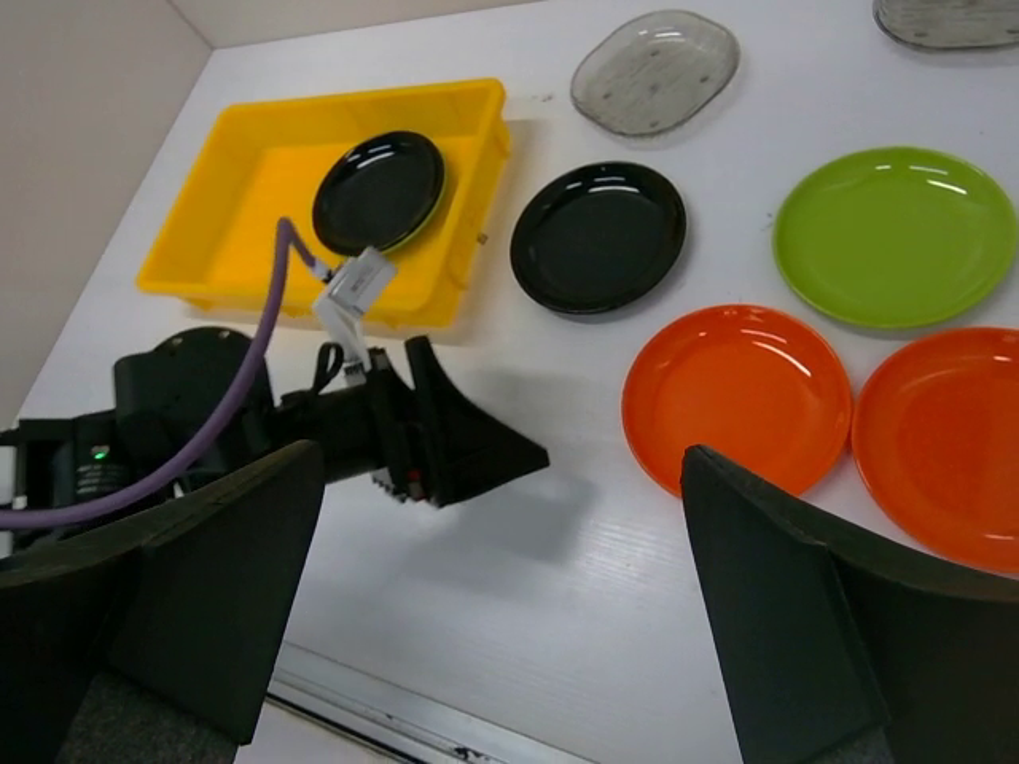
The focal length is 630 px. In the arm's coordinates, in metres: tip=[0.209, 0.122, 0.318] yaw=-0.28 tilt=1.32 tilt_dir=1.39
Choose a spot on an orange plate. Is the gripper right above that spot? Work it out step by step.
Orange plate: pixel (741, 381)
Going straight down, the gripper lands at: (688, 590)
Error right in the picture: about 0.051 m
Error up in the picture: about 0.142 m
Picture right, in the arm's axes = (cos(yaw), sin(yaw)) = (cos(-0.28), sin(-0.28)) = (0.961, -0.276)
Picture up, in the arm's axes = (-sin(yaw), cos(yaw)) = (0.276, 0.961)
Move = error right * picture right + error up * picture up = 0.051 * (0.961, -0.276) + 0.142 * (0.276, 0.961) = (0.088, 0.122) m
Goal = tip + move = (0.209, 0.122) + (0.088, 0.122) = (0.297, 0.244) m
Distance to move = sqrt(0.088^2 + 0.122^2) = 0.150 m
Lined up (within 0.02 m)? 0.150 >= 0.02, so no
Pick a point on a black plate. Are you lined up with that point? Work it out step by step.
Black plate: pixel (599, 237)
Going straight down, the gripper lands at: (688, 590)
Error right in the picture: about -0.045 m
Error up in the picture: about 0.287 m
Picture right, in the arm's axes = (cos(yaw), sin(yaw)) = (cos(-0.28), sin(-0.28)) = (0.961, -0.276)
Picture up, in the arm's axes = (-sin(yaw), cos(yaw)) = (0.276, 0.961)
Move = error right * picture right + error up * picture up = -0.045 * (0.961, -0.276) + 0.287 * (0.276, 0.961) = (0.036, 0.288) m
Goal = tip + move = (0.209, 0.122) + (0.036, 0.288) = (0.245, 0.410) m
Distance to move = sqrt(0.036^2 + 0.288^2) = 0.290 m
Lined up (within 0.02 m)? 0.290 >= 0.02, so no
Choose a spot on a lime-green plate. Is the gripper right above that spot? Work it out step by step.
Lime-green plate: pixel (897, 237)
Going straight down, the gripper lands at: (688, 590)
Error right in the picture: about 0.173 m
Error up in the picture: about 0.236 m
Picture right, in the arm's axes = (cos(yaw), sin(yaw)) = (cos(-0.28), sin(-0.28)) = (0.961, -0.276)
Picture up, in the arm's axes = (-sin(yaw), cos(yaw)) = (0.276, 0.961)
Move = error right * picture right + error up * picture up = 0.173 * (0.961, -0.276) + 0.236 * (0.276, 0.961) = (0.231, 0.179) m
Goal = tip + move = (0.209, 0.122) + (0.231, 0.179) = (0.440, 0.301) m
Distance to move = sqrt(0.231^2 + 0.179^2) = 0.292 m
Lined up (within 0.02 m)? 0.292 >= 0.02, so no
